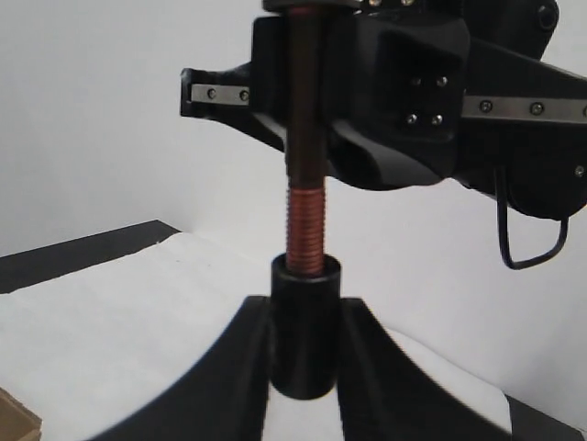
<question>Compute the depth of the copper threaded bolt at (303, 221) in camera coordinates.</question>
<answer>Looks like 105 millimeters.</answer>
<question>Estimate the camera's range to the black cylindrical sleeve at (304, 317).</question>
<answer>Approximately 105 millimeters.</answer>
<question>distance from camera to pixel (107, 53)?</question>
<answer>831 millimeters.</answer>
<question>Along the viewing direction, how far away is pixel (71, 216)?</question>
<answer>It's roughly 941 millimeters from the lens.</answer>
